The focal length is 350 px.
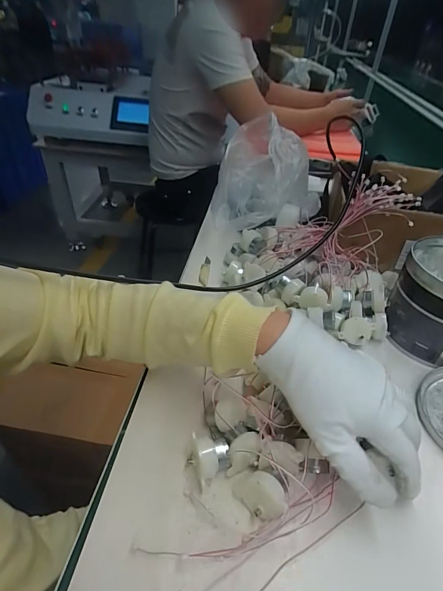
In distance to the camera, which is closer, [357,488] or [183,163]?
[357,488]

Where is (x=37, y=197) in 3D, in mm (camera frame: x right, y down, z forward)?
(-1025, -534, 2077)

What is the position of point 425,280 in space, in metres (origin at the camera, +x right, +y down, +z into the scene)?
(0.219, -0.014, 0.369)

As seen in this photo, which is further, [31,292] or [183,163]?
[183,163]

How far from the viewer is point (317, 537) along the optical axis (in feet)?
0.785

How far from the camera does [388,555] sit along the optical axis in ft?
0.760

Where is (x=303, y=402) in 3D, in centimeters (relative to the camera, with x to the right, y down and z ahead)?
(5.9, 7.8, 24.4)

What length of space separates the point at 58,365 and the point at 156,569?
51.1cm

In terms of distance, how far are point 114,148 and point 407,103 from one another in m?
1.553

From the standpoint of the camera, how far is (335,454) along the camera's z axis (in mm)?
231

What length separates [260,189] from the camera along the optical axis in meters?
0.610

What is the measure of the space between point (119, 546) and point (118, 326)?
0.542 feet

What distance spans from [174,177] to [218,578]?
3.905 feet

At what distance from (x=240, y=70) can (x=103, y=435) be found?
965 millimetres

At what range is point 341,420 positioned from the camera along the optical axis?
0.232m

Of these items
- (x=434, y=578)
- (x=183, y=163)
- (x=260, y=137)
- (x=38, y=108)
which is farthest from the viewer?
(x=38, y=108)

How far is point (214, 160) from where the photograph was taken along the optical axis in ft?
4.203

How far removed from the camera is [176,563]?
0.741 ft

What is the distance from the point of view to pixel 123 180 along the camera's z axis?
2.233 metres

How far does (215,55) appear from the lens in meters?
0.962

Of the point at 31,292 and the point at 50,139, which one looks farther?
the point at 50,139

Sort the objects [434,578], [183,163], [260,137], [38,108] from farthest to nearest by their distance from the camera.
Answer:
[38,108] > [183,163] > [260,137] > [434,578]

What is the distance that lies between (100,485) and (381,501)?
0.212 m
